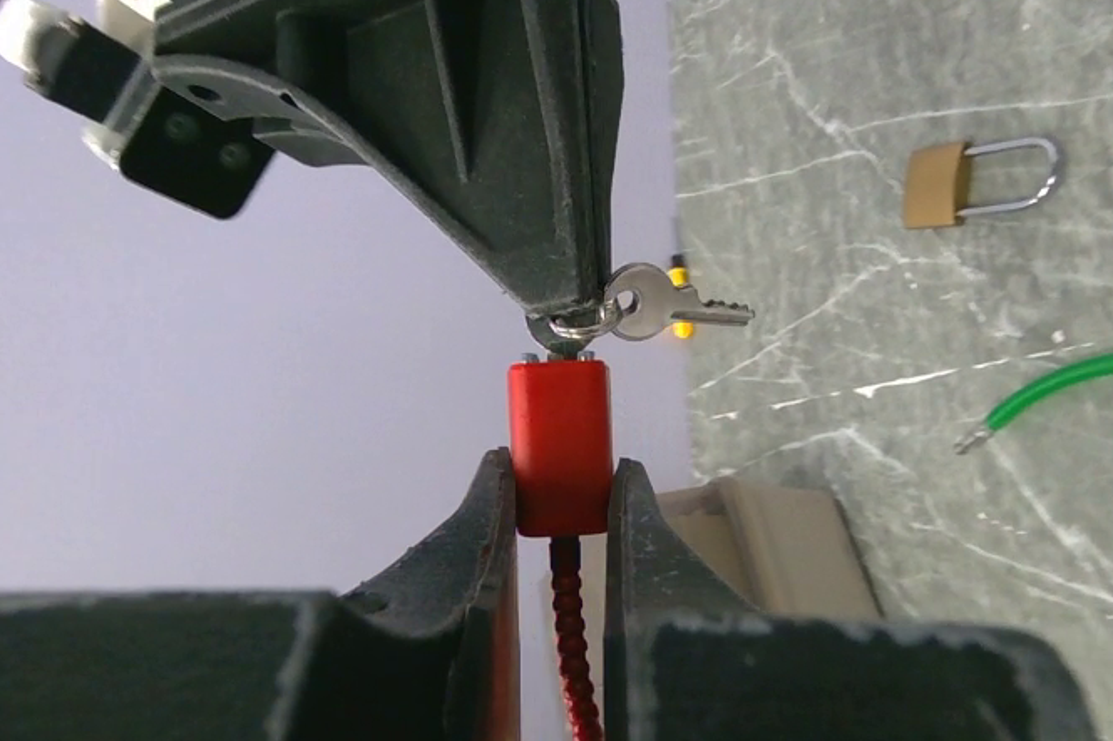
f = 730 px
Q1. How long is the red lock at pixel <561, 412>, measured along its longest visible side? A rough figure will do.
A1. 30 millimeters

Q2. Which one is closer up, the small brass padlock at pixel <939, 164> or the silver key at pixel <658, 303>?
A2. The silver key

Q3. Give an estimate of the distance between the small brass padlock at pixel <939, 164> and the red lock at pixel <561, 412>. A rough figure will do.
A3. 475 millimeters

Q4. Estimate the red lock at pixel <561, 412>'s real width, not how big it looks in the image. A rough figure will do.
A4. 17 millimeters

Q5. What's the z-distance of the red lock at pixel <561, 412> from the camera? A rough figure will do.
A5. 125 millimeters

